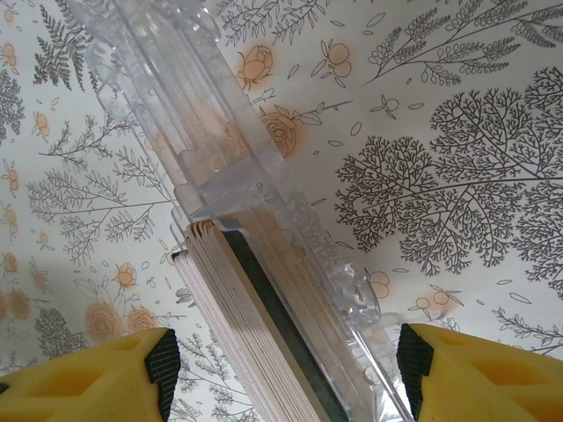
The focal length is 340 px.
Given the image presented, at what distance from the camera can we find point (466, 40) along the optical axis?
0.15m

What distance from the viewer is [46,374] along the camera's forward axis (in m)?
0.07

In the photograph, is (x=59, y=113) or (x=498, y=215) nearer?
(x=498, y=215)

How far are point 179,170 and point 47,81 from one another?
0.440 feet

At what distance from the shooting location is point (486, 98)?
0.486 feet

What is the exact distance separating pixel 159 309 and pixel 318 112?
173mm

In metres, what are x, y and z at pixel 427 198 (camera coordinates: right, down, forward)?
(0.068, -0.006, 0.164)

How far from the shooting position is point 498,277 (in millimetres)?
158

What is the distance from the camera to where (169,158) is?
21.6 cm

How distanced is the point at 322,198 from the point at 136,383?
0.13m

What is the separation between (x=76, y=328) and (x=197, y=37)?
24.9 cm

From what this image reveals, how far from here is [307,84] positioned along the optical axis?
177 millimetres

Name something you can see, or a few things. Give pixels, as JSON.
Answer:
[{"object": "credit cards", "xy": [238, 317]}, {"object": "clear box", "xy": [265, 176]}]

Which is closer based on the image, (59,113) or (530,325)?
(530,325)

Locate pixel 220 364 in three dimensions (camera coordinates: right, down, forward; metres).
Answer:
(-0.043, 0.104, 0.231)

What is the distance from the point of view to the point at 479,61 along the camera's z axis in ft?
0.48

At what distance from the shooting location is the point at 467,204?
0.16m

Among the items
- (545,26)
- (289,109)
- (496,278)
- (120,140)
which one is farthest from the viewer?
(120,140)
